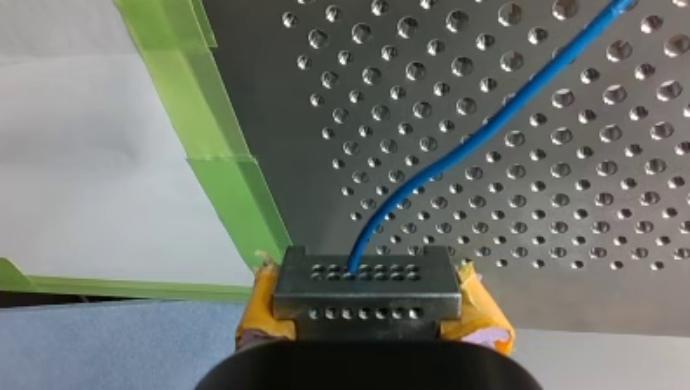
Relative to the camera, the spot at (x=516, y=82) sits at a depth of 9.0 in.
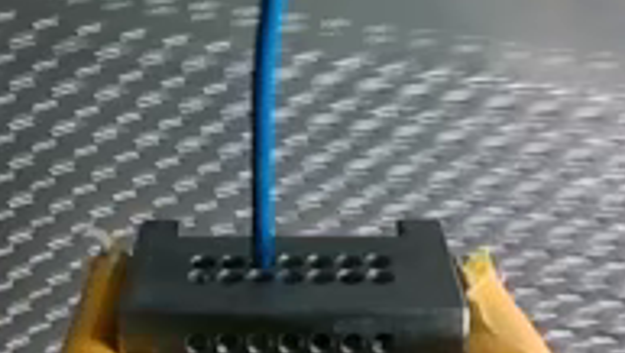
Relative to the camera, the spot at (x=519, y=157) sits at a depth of 18.1 in.
